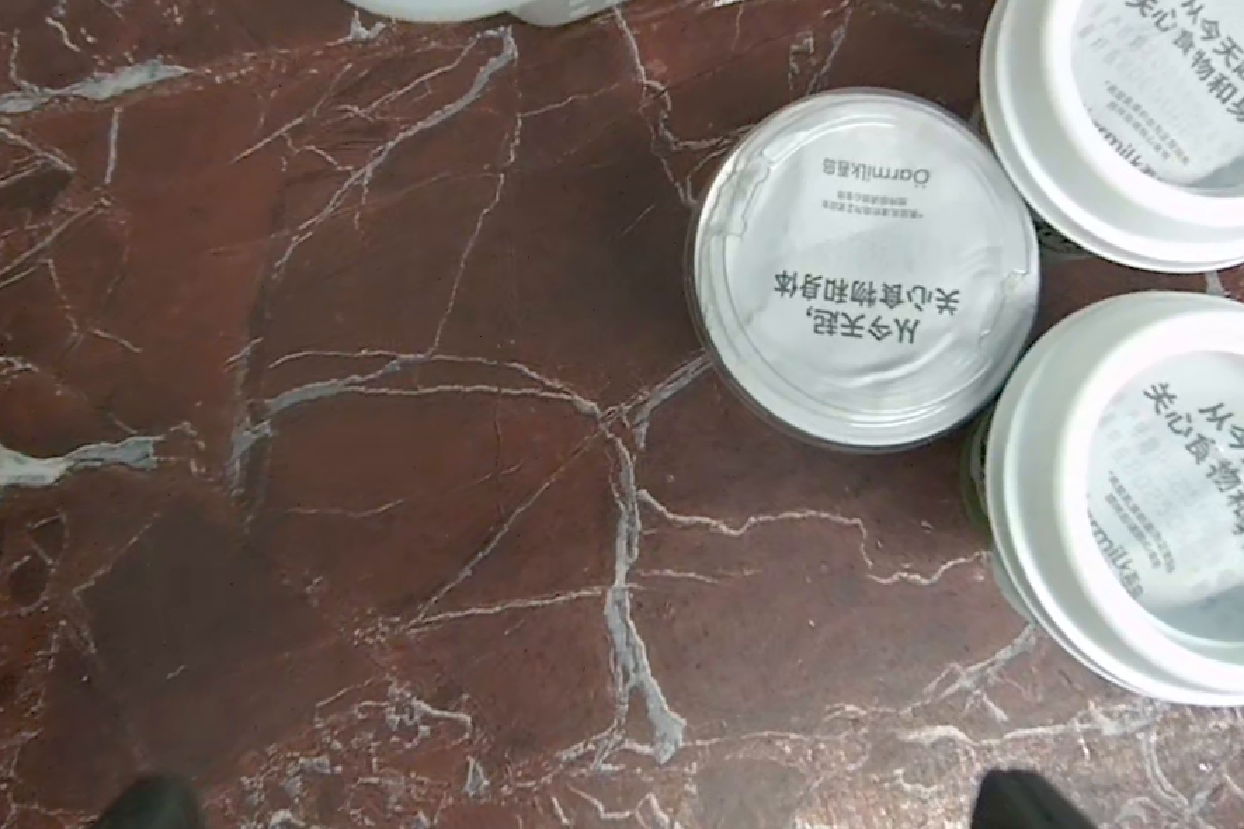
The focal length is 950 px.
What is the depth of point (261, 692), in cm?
25.3
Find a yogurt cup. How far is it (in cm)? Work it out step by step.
Location: (859, 249)
Opposite edges: (770, 117), (955, 426)
Size in the image = √((955 − 770)² + (426 − 117)²) = 360 px
Actual size ≈ 7.1 cm
Distance from the camera = focal length × actual size ÷ size in the image = 950 × 7.1 ÷ 360 = 18.7 cm
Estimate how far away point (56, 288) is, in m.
0.275
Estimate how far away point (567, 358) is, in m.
0.260
